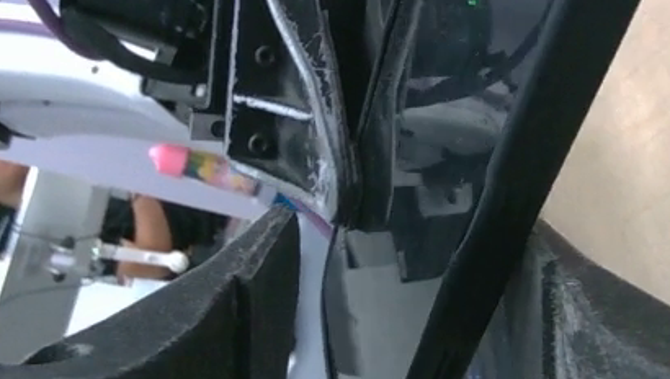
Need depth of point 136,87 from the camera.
about 16.5 inches
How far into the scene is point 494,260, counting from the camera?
about 4.6 inches
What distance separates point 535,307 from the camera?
about 4.2 inches
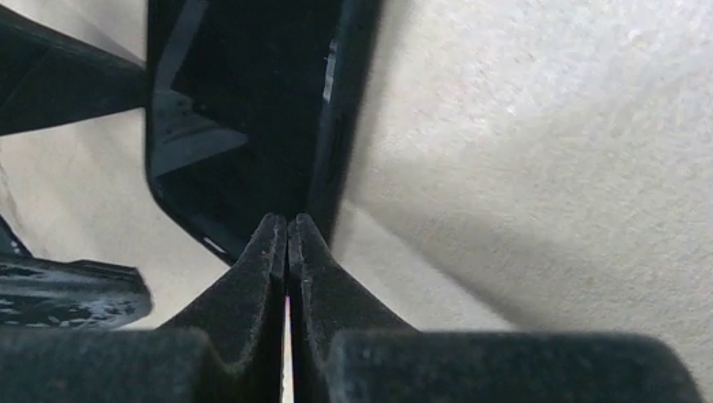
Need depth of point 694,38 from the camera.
about 4.1 inches
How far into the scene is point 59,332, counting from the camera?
about 1.3 inches
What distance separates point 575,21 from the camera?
about 4.5 inches
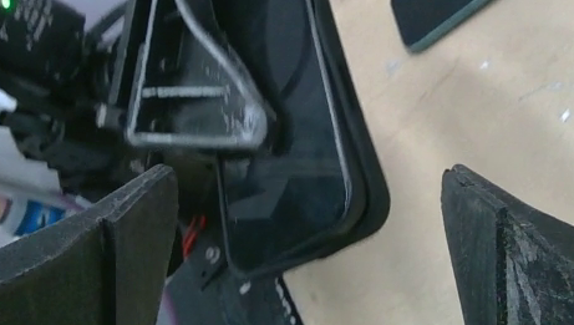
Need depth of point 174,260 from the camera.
about 21.6 inches
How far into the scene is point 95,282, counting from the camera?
about 3.8 inches
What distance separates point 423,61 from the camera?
about 15.7 inches
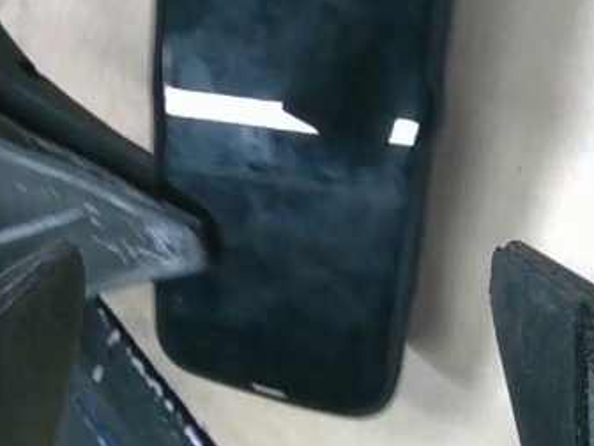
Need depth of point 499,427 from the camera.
about 8.8 inches
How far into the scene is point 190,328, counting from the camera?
about 9.1 inches
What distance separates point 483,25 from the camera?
about 8.1 inches
